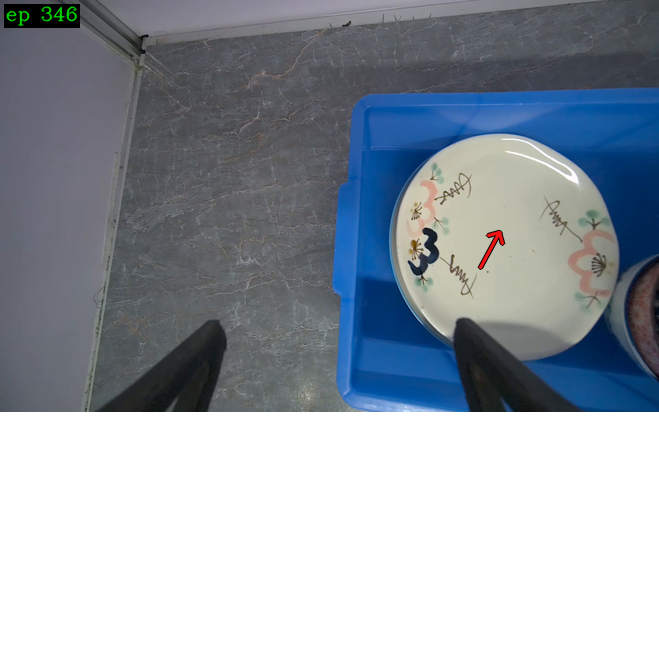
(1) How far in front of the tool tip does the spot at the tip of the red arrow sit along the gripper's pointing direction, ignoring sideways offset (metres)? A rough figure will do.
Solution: Approximately 0.14 meters
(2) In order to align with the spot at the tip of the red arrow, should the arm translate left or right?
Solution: Right
